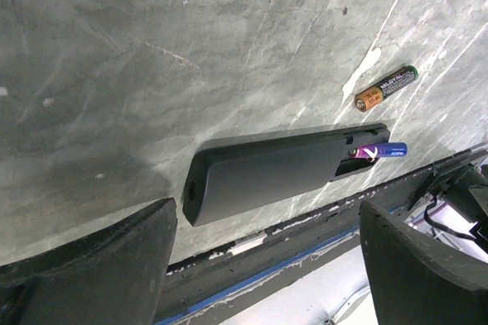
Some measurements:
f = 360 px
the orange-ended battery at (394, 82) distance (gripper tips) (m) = 0.109
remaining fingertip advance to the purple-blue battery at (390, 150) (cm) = 8.0
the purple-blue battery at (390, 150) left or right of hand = right
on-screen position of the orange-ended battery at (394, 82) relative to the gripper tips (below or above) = above
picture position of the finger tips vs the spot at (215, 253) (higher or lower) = higher
